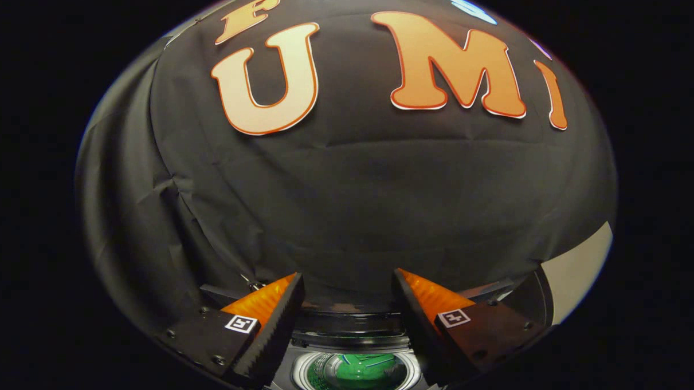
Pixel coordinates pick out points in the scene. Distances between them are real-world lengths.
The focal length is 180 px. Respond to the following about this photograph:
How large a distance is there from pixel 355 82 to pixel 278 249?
2.039 ft

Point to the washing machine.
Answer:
(353, 337)

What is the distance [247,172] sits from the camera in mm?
441

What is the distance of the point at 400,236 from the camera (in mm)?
485

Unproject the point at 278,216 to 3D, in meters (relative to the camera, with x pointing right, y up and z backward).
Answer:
(-0.201, -0.073, -0.511)

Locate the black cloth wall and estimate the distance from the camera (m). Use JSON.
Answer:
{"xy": [353, 193], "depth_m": 0.433}

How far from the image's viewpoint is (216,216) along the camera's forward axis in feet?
1.689

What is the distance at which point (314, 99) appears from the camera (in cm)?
31.9

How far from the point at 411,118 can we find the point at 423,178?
15.4cm

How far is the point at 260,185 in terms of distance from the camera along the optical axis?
1.508ft

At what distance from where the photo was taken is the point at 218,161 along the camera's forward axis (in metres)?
0.435

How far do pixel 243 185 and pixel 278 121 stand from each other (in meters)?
0.238

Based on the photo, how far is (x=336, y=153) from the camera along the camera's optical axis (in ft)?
1.258

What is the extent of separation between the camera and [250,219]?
0.543m

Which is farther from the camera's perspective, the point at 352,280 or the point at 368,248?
the point at 352,280

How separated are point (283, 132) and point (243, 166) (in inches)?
6.63

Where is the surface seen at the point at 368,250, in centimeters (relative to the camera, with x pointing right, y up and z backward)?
(6.4, -19.2, -53.1)

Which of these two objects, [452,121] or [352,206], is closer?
[452,121]

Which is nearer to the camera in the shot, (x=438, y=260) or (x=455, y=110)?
(x=455, y=110)
